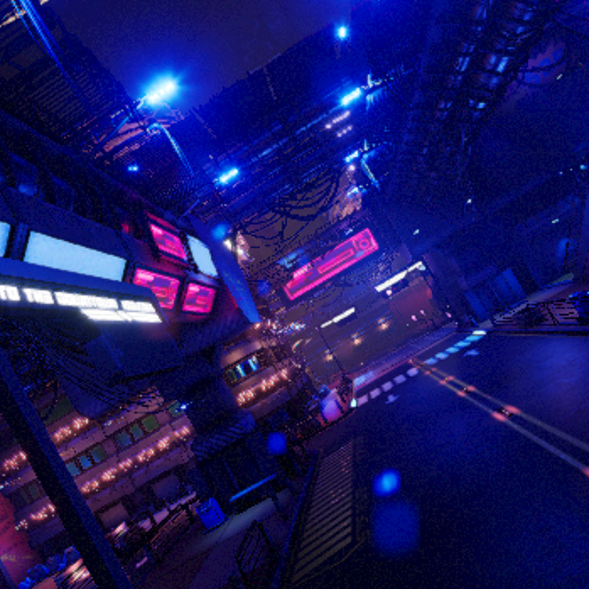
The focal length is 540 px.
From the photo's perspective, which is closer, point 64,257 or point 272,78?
point 64,257

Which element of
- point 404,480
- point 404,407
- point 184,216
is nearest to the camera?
point 404,480

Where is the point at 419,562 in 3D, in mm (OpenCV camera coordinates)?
(2563, 5521, 10636)

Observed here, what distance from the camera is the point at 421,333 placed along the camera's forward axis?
232ft

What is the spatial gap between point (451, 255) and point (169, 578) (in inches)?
1338

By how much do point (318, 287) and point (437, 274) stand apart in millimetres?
14641

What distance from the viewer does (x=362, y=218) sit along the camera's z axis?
63.8 meters

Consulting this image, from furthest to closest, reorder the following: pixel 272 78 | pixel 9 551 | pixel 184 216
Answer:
pixel 9 551
pixel 272 78
pixel 184 216

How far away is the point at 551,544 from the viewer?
8817 millimetres

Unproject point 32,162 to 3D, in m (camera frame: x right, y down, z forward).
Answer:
(-6.19, -3.06, 13.08)

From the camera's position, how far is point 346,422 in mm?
33125

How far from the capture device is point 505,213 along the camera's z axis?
45654mm

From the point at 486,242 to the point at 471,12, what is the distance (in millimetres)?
29384

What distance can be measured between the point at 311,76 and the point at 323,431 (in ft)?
72.4

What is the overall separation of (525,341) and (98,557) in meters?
25.9

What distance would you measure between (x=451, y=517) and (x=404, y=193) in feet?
103

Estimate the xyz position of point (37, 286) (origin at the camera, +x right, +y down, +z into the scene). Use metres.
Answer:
(-3.05, -0.07, 6.44)

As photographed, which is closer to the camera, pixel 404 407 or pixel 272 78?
pixel 404 407

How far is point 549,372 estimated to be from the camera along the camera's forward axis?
19.2 metres

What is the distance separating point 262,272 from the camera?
46056 mm

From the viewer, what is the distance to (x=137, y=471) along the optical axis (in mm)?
41417

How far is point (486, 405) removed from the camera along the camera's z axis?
19.3 m

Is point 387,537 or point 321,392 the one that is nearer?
point 387,537
